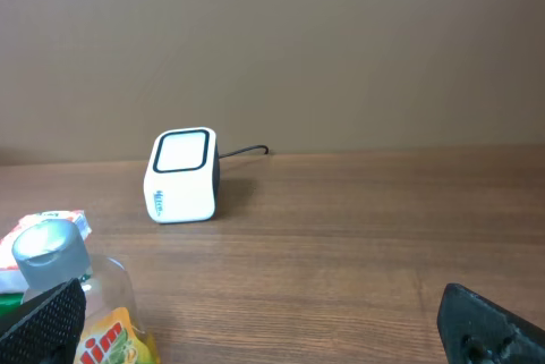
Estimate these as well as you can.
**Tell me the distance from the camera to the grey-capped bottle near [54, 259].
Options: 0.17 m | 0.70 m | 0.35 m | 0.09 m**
0.17 m

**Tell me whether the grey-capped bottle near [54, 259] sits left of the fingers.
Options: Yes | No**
Yes

